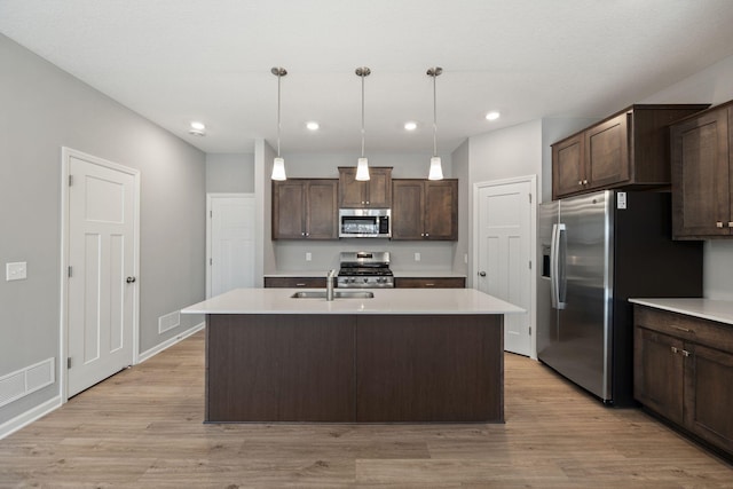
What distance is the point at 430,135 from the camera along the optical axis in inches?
178

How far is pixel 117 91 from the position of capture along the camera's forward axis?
10.5 feet

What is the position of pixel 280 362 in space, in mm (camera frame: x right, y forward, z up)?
(-616, 2521, -840)

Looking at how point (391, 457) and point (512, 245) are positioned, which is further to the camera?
point (512, 245)

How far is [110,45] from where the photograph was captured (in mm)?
2471

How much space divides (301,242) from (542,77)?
3742 mm

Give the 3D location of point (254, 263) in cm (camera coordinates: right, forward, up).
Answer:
(-152, 482, -27)

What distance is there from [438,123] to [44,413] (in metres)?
4.40

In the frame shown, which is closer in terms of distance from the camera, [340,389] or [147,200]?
[340,389]

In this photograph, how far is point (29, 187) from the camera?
254 cm

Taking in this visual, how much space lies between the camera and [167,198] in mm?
4340

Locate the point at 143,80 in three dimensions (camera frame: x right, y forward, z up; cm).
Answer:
(-189, 301, 139)

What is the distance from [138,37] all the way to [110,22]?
6.9 inches

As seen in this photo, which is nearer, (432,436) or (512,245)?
(432,436)

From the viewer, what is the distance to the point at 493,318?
8.30 ft

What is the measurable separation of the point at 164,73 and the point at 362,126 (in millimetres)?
1949

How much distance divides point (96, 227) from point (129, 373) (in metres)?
1.47

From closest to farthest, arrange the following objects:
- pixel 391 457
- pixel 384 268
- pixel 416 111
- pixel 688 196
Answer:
pixel 391 457 < pixel 688 196 < pixel 416 111 < pixel 384 268

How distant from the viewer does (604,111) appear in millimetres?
3699

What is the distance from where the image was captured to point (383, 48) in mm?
2521

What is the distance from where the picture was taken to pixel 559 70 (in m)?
2.83

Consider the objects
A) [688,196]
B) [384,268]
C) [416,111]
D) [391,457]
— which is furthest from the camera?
[384,268]

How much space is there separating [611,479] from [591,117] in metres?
3.46
